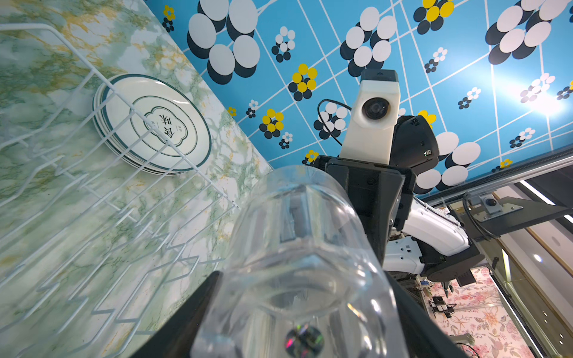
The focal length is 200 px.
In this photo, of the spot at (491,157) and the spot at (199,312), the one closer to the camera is the spot at (199,312).
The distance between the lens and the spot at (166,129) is 0.369 meters.
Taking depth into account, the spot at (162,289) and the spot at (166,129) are 0.249 meters apart.
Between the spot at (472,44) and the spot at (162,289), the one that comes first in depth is the spot at (162,289).
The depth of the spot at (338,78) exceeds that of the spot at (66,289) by 0.352 meters.
